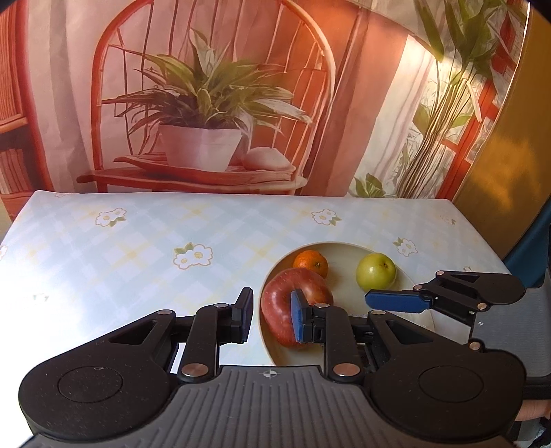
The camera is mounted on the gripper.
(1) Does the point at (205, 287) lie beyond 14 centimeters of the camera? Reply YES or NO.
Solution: YES
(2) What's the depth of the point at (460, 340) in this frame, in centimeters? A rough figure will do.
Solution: Maybe 25 centimeters.
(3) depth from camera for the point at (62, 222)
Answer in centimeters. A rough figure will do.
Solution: Estimated at 28 centimeters.
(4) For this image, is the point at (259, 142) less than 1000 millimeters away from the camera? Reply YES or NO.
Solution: YES
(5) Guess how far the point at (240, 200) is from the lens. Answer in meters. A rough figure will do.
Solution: 0.38 meters.
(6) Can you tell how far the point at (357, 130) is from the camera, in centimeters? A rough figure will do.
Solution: The point at (357, 130) sits about 46 centimeters away.
